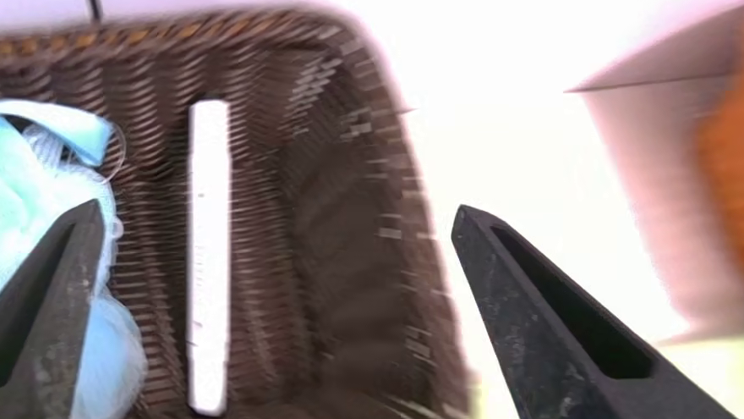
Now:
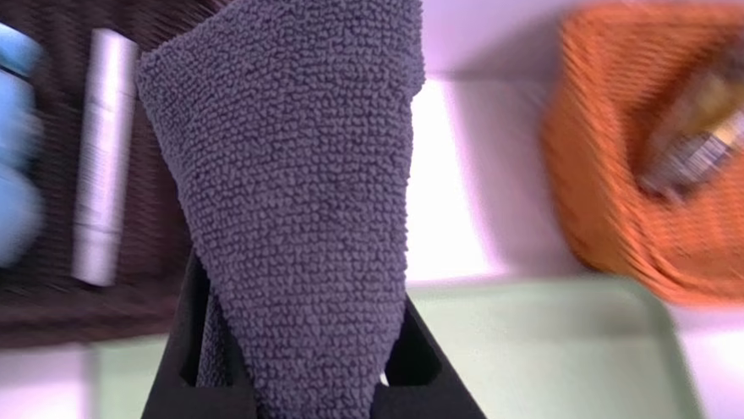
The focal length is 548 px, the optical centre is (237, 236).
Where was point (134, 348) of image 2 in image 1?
out of view
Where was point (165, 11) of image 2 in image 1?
[275, 66]
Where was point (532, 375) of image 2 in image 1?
out of view
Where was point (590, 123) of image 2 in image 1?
out of view
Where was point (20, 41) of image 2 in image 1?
[98, 127]
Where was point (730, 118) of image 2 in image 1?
out of view
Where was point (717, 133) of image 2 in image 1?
out of view
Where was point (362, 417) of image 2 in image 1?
on the gripper
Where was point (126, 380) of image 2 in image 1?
out of view
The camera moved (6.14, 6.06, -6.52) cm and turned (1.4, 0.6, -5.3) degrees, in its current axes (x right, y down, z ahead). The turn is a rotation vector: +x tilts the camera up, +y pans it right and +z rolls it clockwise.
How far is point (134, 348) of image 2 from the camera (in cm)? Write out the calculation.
Same point in image 1: out of view, so can't triangulate
Depth ≈ 33.4 cm
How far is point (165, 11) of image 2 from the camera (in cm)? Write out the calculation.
Same point in image 1: (275, 66)
Lens distortion: small
Without the rotation = (275, 66) rotated by (-1.4, -0.6, 5.3) degrees = (284, 85)
Parallax in x = 284 - 165 = 119 px
Pixels from centre = 284 - 237 = 47 px
Depth = (focal length × move right - pixels from centre × move ahead) / parallax = (548 × 6.14 - 47 × (-6.52)) / 119 = (3364.72 - (-306.44)) / 119 = 3671.16 / 119 = 30.9 cm
